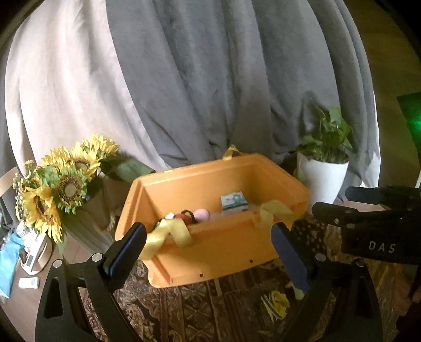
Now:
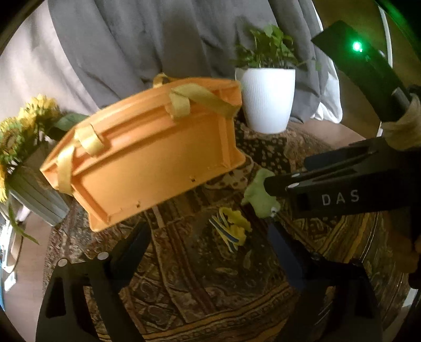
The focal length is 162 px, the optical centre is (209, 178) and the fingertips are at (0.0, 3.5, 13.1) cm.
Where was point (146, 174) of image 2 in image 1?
[213, 254]
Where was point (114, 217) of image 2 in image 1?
[176, 280]
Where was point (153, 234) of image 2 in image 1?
[212, 300]
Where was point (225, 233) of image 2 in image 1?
[272, 308]
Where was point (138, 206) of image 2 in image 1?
[201, 275]
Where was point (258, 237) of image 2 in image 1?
[292, 311]
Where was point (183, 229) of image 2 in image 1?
[238, 300]
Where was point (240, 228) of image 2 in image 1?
[282, 307]
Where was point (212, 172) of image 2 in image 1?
[267, 256]
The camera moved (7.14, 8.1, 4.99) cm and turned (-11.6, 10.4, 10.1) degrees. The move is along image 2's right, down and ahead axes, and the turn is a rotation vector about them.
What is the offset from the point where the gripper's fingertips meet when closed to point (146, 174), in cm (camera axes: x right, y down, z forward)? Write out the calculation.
Same point in image 1: (213, 254)
Lens distortion: too large to triangulate
Depth ≈ 21.2 cm
Right of the camera ≈ -8.7 cm
Down from the camera ≈ -0.5 cm
Offset = (right, down, depth) - fingertips = (-8.7, -0.5, 21.2) - (0.0, 3.5, 13.1) = (-8.7, -4.0, 8.1) cm
Would the fingertips close on that exact spot? no
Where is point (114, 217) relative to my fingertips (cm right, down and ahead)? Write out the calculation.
Same point in image 1: (176, 280)
Lens distortion: too large to triangulate
Depth ≈ 21.7 cm
Right of the camera ≈ -14.8 cm
Down from the camera ≈ 6.0 cm
Offset = (right, down, depth) - fingertips = (-14.8, 6.0, 21.7) - (0.0, 3.5, 13.1) = (-14.8, 2.5, 8.6) cm
Would the fingertips close on that exact spot? no
